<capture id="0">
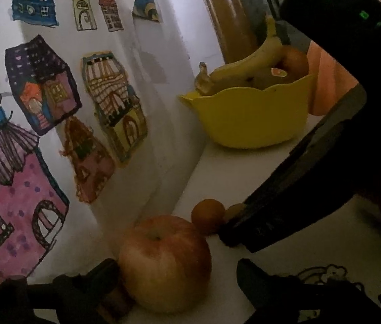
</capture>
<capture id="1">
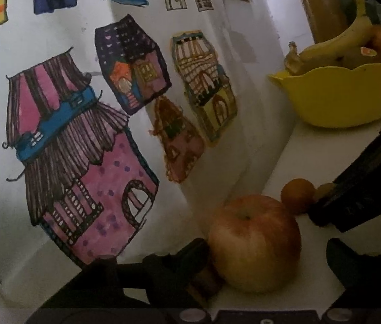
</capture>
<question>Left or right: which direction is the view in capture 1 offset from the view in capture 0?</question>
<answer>Left.</answer>
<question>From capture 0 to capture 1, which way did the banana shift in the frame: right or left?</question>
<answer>Right.</answer>
